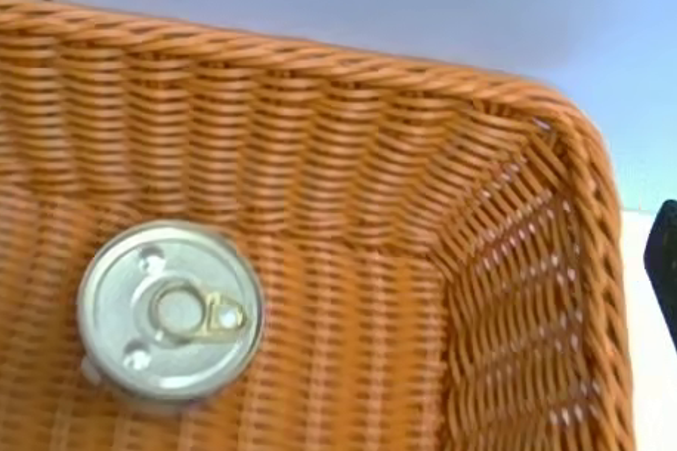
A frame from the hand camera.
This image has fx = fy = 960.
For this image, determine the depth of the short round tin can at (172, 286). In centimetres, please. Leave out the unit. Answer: 34.9
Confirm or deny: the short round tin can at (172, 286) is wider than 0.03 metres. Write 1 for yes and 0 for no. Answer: 1
